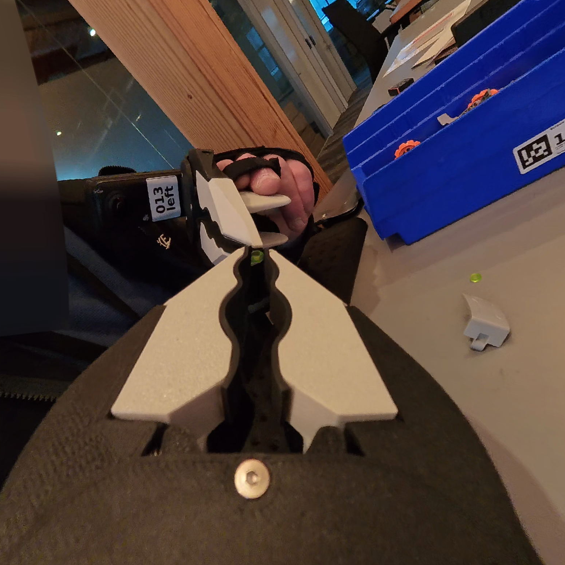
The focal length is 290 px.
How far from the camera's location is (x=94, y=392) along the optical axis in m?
0.064

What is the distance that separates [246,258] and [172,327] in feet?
0.155

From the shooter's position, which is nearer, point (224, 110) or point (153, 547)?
point (153, 547)

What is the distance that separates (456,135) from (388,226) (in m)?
0.099

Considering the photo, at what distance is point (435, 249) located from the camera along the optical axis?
0.322 m

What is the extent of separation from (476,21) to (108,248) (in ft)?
2.343

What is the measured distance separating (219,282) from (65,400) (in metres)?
0.056

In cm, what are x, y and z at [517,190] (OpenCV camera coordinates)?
(22.9, -9.1, 31.0)

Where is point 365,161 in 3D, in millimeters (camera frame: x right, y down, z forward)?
(128, -193, 476)

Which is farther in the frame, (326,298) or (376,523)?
(326,298)

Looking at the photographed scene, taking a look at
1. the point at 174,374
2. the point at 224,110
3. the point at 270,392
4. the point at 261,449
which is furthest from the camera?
the point at 224,110

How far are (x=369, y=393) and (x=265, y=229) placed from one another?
192 millimetres

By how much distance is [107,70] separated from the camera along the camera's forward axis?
6.394 feet

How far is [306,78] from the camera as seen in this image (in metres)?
4.236

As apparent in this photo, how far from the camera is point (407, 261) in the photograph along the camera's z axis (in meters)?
0.337

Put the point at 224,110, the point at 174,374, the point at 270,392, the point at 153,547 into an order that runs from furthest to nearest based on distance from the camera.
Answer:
1. the point at 224,110
2. the point at 270,392
3. the point at 174,374
4. the point at 153,547

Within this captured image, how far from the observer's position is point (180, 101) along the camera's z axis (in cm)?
64.4

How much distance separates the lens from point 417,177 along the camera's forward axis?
0.970 ft

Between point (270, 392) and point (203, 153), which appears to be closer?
point (203, 153)

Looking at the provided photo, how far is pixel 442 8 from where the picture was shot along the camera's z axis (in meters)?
1.113

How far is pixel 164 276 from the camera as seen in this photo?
372mm

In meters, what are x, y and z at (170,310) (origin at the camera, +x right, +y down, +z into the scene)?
(-0.036, 0.009, 0.089)

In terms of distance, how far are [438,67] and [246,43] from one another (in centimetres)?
457.2
